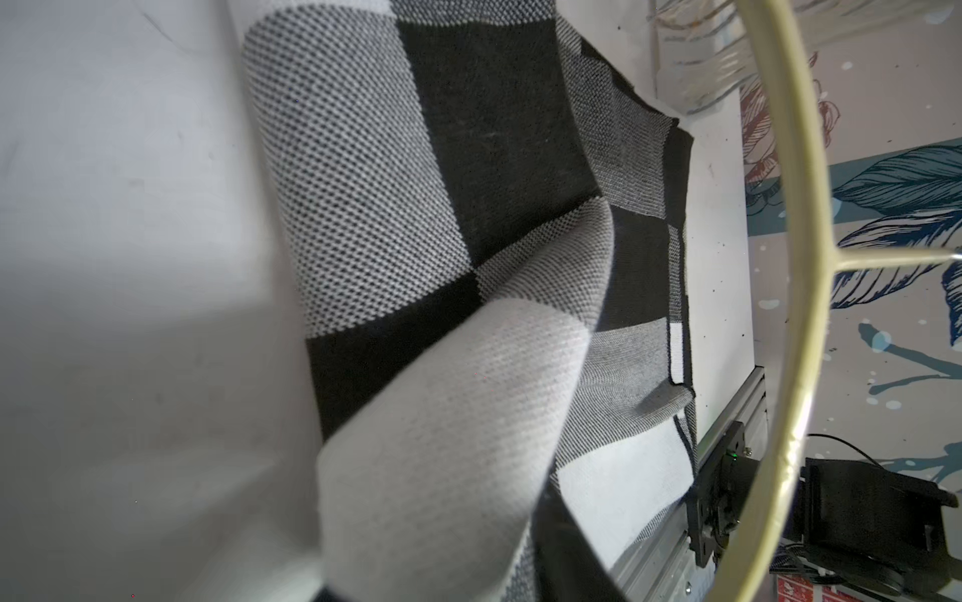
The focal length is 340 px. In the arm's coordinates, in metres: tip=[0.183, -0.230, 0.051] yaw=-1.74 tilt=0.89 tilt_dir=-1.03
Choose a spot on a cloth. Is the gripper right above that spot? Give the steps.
Cloth: pixel (479, 174)
Going straight down, the gripper lands at: (407, 449)
Offset right in the picture ≈ 0.010 m
Offset up in the picture ≈ 0.089 m
Picture right, in the arm's axes = (cos(yaw), sin(yaw)) = (cos(-1.74), sin(-1.74)) = (-0.168, -0.986)
Picture up, in the arm's axes = (-sin(yaw), cos(yaw)) = (0.986, -0.168)
Move = offset right * picture right + offset up * picture up = 0.010 * (-0.168, -0.986) + 0.089 * (0.986, -0.168) = (0.086, -0.025) m
Target = tip + move = (0.183, -0.230) + (0.086, -0.025) = (0.269, -0.255) m
Distance to move = sqrt(0.086^2 + (-0.025)^2) = 0.090 m
Lined up (within 0.02 m)? 0.090 >= 0.02, so no
